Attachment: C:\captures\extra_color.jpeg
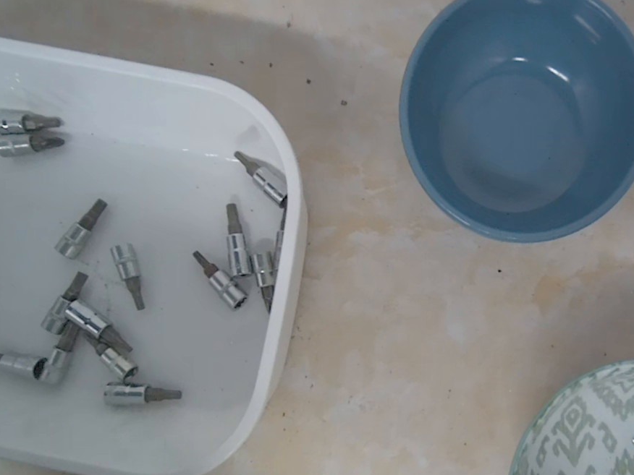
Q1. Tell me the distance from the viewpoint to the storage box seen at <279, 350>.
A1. about 21.6 cm

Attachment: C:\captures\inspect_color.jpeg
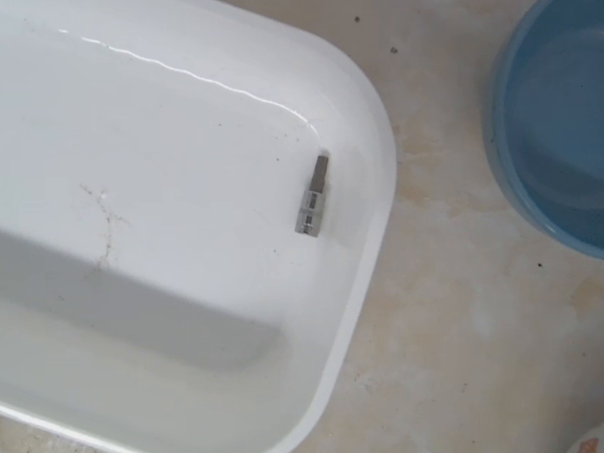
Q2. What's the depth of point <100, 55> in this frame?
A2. about 23.3 cm

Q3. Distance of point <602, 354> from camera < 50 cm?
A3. yes

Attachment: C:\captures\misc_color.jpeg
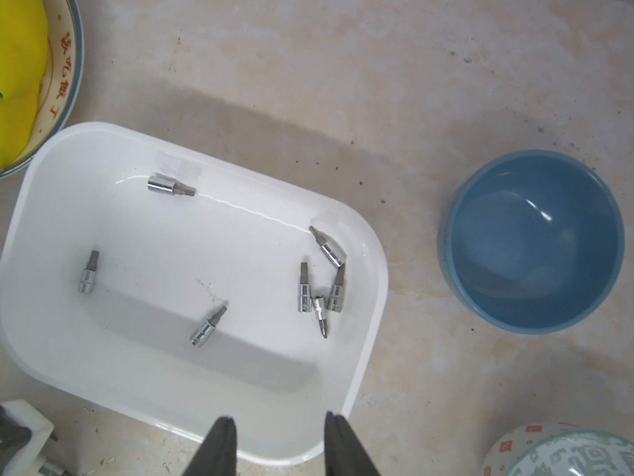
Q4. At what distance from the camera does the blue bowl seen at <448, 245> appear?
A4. about 21.6 cm

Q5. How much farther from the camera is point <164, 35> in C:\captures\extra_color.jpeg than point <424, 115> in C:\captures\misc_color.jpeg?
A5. 4.5 cm

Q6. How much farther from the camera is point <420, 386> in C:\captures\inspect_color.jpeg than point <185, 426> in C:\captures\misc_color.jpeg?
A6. 8.7 cm

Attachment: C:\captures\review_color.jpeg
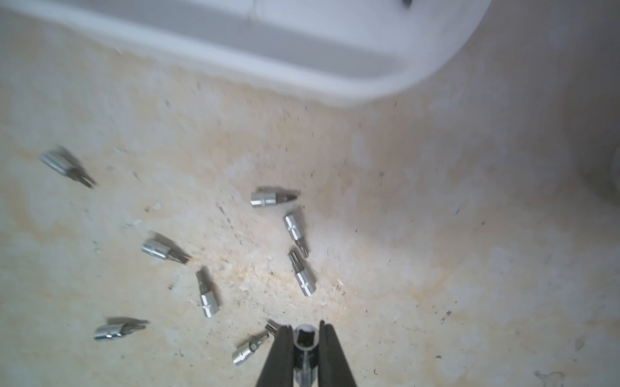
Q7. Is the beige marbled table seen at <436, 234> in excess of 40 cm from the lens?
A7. no

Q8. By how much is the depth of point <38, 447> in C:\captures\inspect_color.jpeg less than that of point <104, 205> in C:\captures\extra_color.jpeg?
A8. 4.7 cm

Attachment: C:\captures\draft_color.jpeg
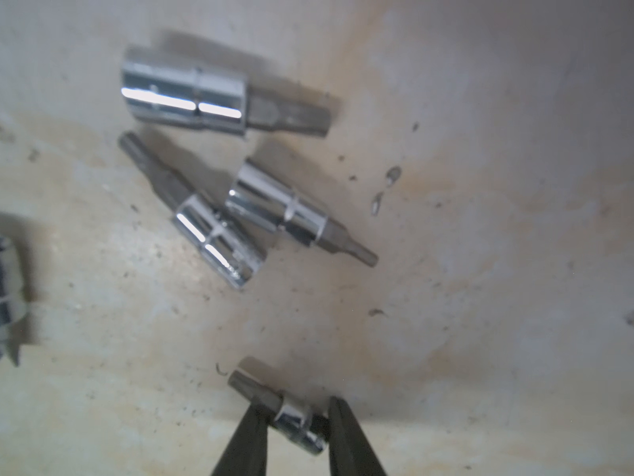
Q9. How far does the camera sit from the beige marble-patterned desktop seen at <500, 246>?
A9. about 7.2 cm

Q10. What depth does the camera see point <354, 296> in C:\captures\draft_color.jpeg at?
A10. about 7.4 cm

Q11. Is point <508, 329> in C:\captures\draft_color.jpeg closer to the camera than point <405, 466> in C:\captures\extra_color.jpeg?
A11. yes

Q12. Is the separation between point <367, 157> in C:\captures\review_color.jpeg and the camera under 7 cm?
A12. no

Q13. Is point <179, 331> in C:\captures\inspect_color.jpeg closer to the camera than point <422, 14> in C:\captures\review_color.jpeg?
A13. no

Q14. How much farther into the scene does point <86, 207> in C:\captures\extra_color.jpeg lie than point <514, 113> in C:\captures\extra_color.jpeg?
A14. about 5.7 cm

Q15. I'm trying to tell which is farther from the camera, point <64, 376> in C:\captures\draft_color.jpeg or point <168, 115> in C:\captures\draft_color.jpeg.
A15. point <64, 376> in C:\captures\draft_color.jpeg

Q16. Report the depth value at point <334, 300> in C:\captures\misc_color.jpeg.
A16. about 24.6 cm

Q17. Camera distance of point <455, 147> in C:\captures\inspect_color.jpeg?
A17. about 25.3 cm

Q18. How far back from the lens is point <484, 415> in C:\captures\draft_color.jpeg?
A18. about 9.4 cm

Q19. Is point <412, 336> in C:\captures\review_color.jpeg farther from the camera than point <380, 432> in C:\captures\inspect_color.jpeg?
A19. no

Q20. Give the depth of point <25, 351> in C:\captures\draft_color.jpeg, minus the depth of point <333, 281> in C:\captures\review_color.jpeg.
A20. -9.3 cm

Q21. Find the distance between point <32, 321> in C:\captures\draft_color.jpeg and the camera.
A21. about 7.1 cm

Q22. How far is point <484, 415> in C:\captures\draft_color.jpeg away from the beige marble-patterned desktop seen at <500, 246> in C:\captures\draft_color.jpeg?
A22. about 6.0 cm

